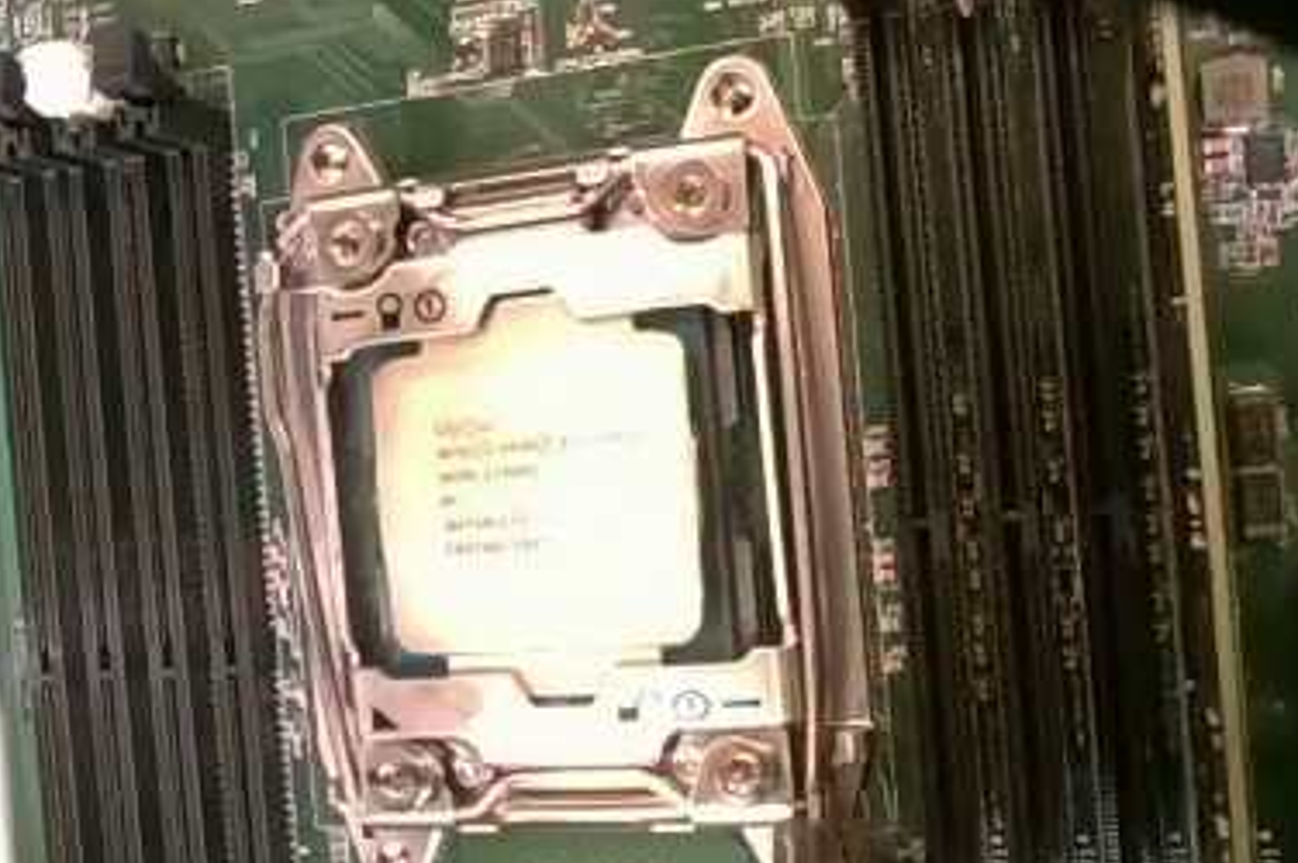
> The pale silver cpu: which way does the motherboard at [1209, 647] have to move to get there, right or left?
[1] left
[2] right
[1] left
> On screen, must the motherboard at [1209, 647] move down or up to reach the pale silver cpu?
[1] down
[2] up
[2] up
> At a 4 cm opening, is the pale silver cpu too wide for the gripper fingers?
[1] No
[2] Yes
[2] Yes
